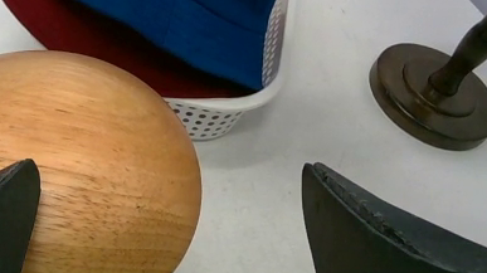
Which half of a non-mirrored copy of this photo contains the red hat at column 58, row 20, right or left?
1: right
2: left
2: left
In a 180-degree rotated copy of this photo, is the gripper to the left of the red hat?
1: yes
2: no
1: yes
